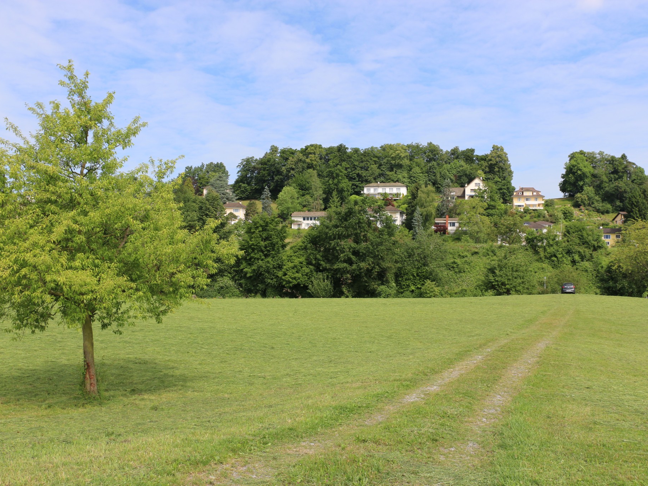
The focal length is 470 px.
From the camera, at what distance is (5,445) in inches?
339

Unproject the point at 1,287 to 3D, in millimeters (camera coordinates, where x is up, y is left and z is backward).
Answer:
(-1113, 8102, -12074)

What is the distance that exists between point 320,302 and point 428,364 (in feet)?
105

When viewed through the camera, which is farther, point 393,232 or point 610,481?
point 393,232

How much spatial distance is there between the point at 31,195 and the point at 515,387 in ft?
45.6

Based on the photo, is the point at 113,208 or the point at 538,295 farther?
the point at 538,295

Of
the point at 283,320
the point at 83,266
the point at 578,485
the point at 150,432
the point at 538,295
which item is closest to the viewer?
the point at 578,485

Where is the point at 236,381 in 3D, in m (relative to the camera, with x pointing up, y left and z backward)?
(-4.89, 3.07, -16.80)

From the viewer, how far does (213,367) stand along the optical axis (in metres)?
19.5

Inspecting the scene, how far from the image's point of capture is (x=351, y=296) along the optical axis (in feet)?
212

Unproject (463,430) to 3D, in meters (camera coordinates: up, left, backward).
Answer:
(-3.50, -2.61, -8.79)

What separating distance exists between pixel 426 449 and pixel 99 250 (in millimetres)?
10036

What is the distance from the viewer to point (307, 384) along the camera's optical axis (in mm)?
15373

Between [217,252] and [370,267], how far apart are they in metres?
50.4

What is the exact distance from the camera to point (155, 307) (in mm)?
14259

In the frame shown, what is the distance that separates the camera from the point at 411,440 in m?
8.01

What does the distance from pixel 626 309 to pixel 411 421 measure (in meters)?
35.8

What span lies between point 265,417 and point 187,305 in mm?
37674

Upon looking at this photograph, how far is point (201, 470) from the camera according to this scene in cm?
690

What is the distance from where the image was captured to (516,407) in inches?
411

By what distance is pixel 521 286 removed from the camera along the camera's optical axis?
60.7 m

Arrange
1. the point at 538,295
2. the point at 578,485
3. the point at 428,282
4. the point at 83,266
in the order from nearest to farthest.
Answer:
the point at 578,485 < the point at 83,266 < the point at 538,295 < the point at 428,282

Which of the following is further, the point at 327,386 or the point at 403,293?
the point at 403,293
